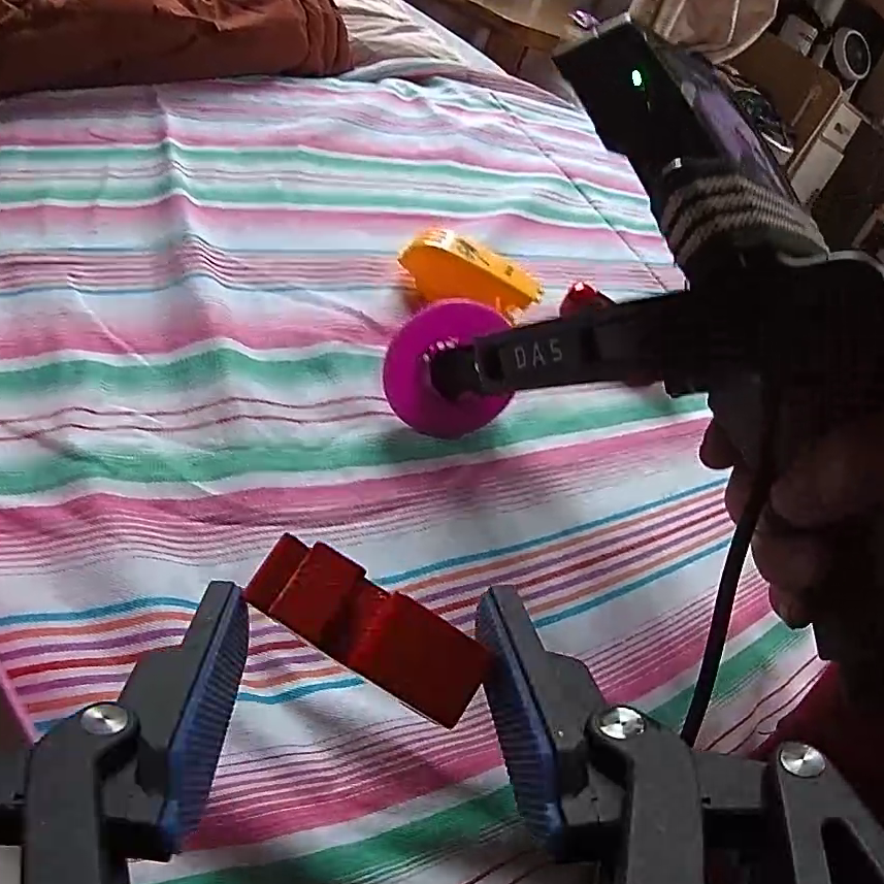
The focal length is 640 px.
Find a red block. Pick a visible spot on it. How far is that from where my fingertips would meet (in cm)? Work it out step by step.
Where the fingertips would meet: at (357, 597), depth ≈ 13.1 cm
Red block: at (375, 630), depth ≈ 10.1 cm
Forward = object depth - fingertip depth = 10.1 - 13.1 = -3.0 cm
Right of the fingertips ≈ 0.3 cm
Down from the fingertips ≈ -0.2 cm
Straight-line distance = sqrt(forward^2 + right^2 + down^2) = sqrt((-3.0)^2 + 0.3^2 + (-0.2)^2) = 3.0 cm
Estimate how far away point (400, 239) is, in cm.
34.5
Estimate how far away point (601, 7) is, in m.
1.36
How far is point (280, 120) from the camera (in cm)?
39.9
